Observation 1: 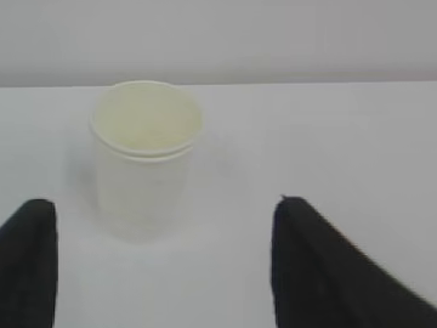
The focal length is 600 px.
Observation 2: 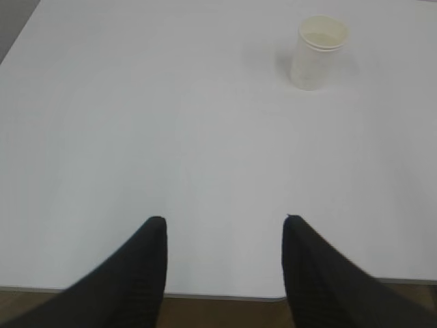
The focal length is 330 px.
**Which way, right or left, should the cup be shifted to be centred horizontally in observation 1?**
right

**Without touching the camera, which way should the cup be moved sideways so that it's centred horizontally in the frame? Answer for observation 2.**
left

